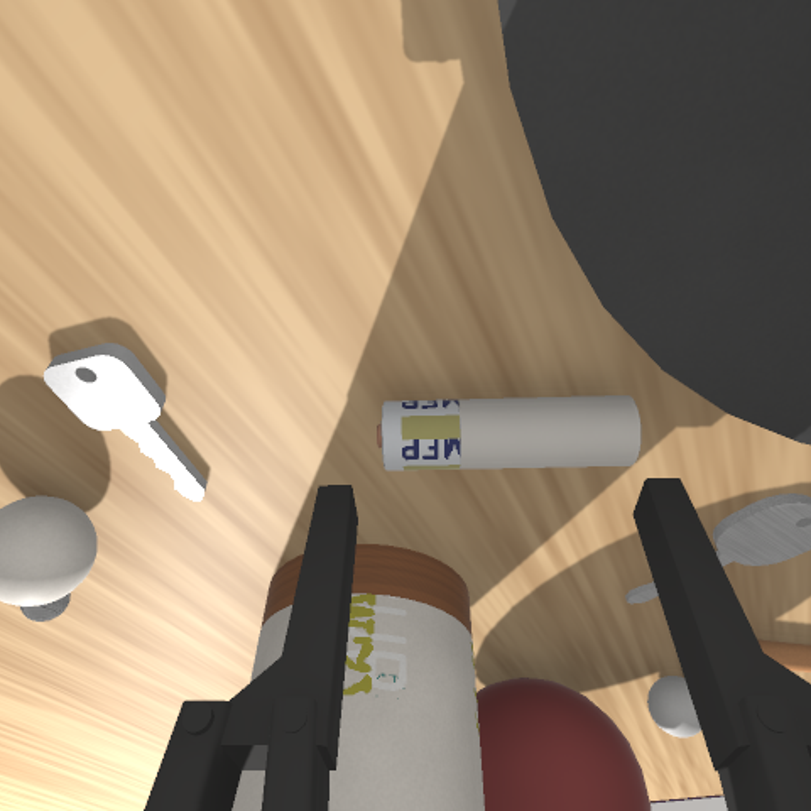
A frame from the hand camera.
Q1. Along the line the hand is pointing, how far ahead of the fingertips does the key at (764, 534) lie in inches?
A1. 0.3

Q2. Lateral shift needed to align the end effector with the ball in inches?
A2. 1.0 to the right

Q3. The surface at (350, 24): left or right of the hand?
A3. left

